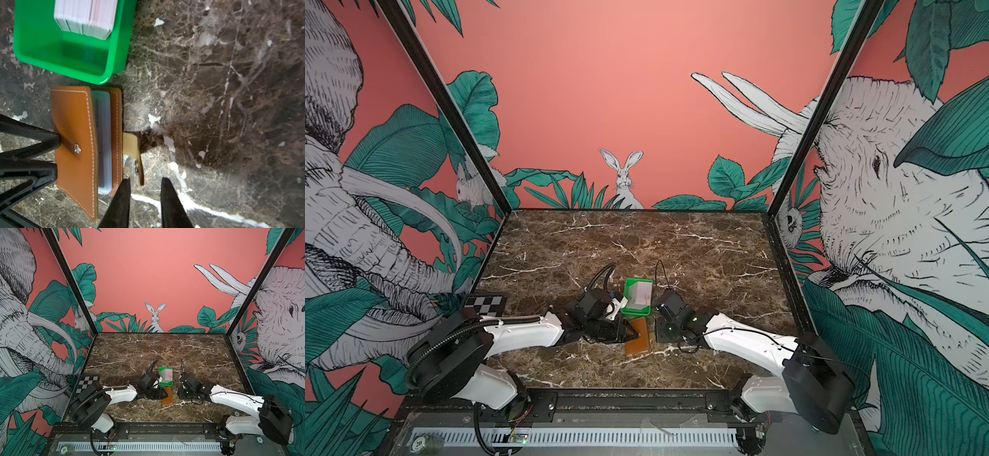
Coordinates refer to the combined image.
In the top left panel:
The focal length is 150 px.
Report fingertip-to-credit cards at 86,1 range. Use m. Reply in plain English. That's about 0.117 metres.
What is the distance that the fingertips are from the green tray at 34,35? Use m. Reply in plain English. Close to 0.149 metres.
